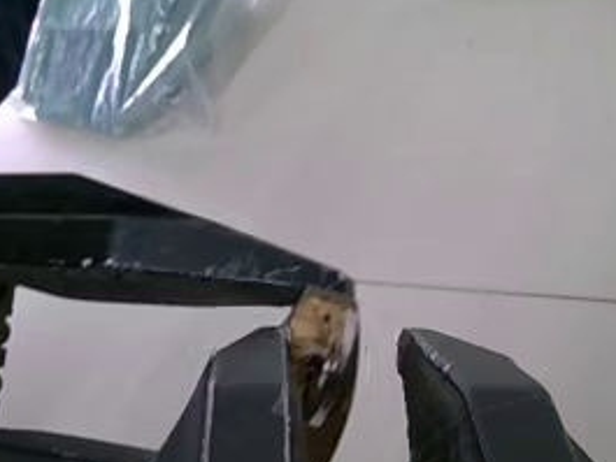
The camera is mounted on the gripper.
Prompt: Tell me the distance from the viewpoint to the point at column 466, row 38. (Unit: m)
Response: 0.441 m

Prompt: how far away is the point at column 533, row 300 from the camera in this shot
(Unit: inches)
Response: 12.0 in

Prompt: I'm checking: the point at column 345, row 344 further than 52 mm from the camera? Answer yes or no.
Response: yes

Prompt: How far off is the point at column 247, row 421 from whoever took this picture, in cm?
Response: 7.5 cm

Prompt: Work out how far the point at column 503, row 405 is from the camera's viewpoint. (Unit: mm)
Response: 77 mm

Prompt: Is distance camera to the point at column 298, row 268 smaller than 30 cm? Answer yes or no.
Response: yes

